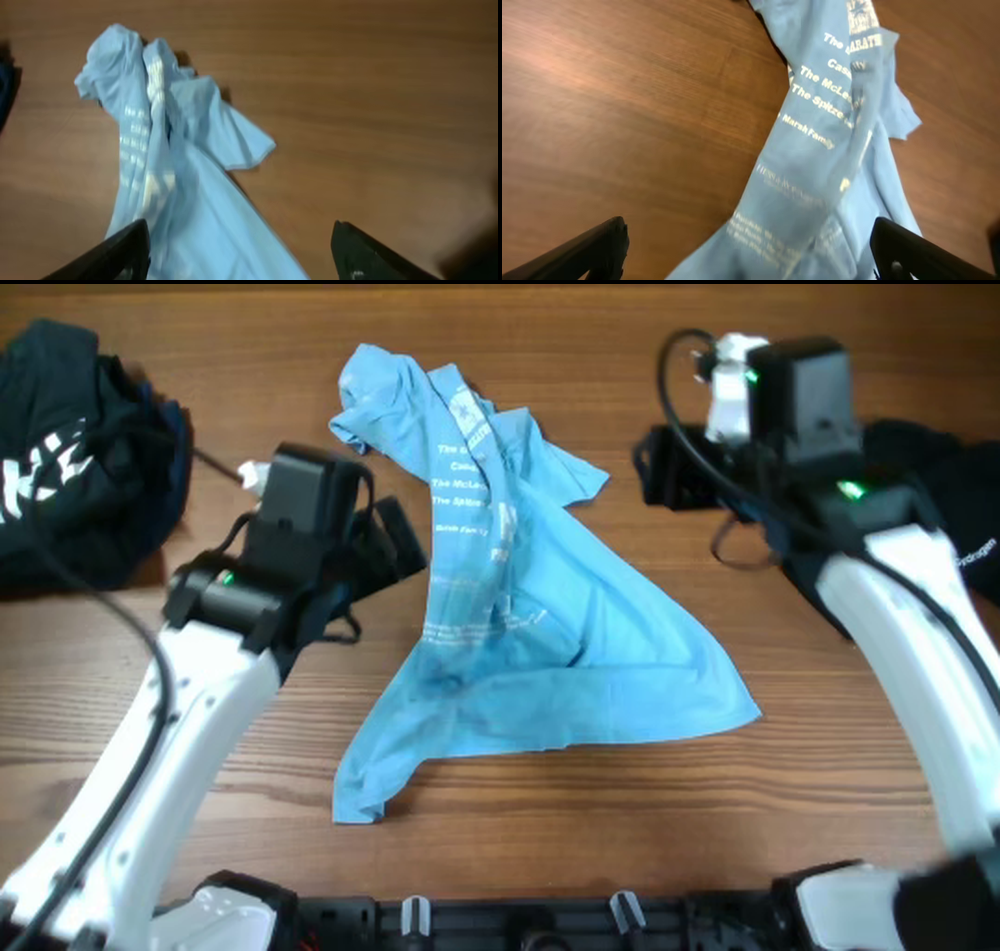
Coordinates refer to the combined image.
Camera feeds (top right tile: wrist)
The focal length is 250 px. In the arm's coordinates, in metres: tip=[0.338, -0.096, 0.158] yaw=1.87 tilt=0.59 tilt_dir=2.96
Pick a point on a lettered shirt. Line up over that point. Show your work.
Lettered shirt: pixel (829, 156)
Going straight down, the gripper lands at: (701, 182)
Gap right in the image ≈ 0.121 m
Gap up in the image ≈ 0.028 m
Image right, in the arm's axes = (cos(yaw), sin(yaw)) = (cos(1.87), sin(1.87)) = (-0.295, 0.956)
Image up, in the arm's axes = (-sin(yaw), cos(yaw)) = (-0.956, -0.295)
Move = gap right × image right + gap up × image up = 0.121 × (-0.295, 0.956) + 0.028 × (-0.956, -0.295) = (-0.062, 0.107) m
Goal = tip + move = (0.338, -0.096) + (-0.062, 0.107) = (0.276, 0.011) m
Distance to move = √((-0.062)² + 0.107²) = 0.124 m
Lined up before moving (within 0.02 m)? 0.124 ≥ 0.02, so no
